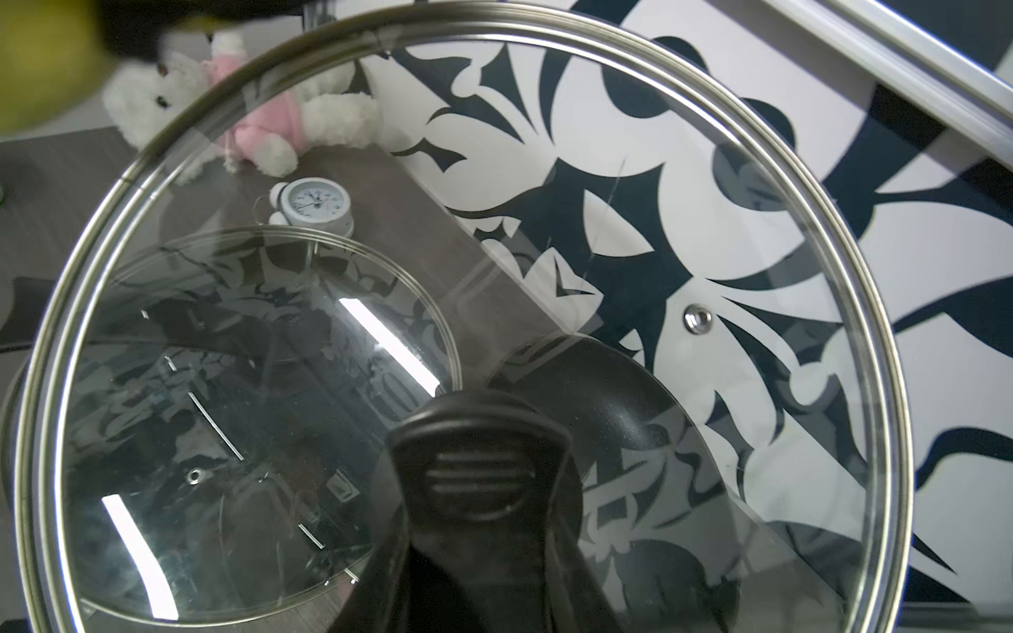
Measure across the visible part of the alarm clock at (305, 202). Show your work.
True size ≈ 10.8 cm
Edges: (269, 196), (350, 210)
Apparent size = √((350 - 269)² + (210 - 196)²) = 82 px
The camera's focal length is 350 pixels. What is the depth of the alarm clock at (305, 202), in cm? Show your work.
Distance from the camera = focal length × true size / apparent size = 350 × 10.8 / 82 = 46.1 cm
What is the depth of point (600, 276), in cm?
51.6
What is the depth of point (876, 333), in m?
0.123
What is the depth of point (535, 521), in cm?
7.7
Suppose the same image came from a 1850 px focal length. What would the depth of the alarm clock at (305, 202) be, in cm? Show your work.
Distance from the camera = focal length × true size / apparent size = 1850 × 10.8 / 82 = 243.7 cm
